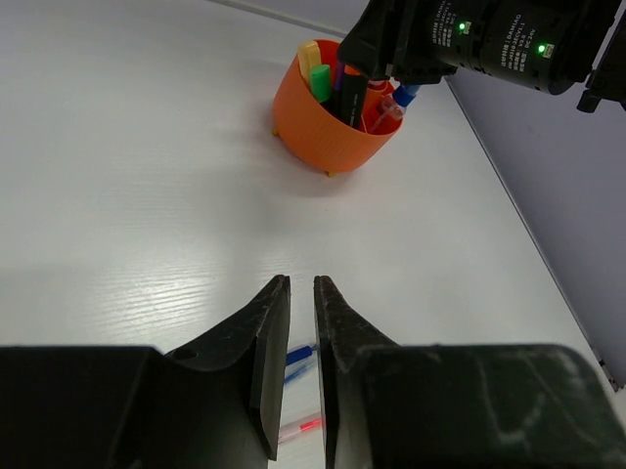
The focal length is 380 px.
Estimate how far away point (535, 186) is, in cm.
73.2
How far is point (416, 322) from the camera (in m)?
0.457
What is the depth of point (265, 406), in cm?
8.8
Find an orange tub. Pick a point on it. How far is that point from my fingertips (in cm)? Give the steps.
Where the fingertips would meet: pixel (300, 281), depth ≈ 14.9 cm
Orange tub: pixel (327, 144), depth ≈ 43.1 cm
Forward = object depth − fingertip depth = 43.1 − 14.9 = 28.2 cm
Right of the fingertips ≈ 1.9 cm
Down from the fingertips ≈ -12.4 cm
Distance = √(forward² + right² + down²) = √(28.2² + 1.9² + (-12.4)²) = 30.9 cm
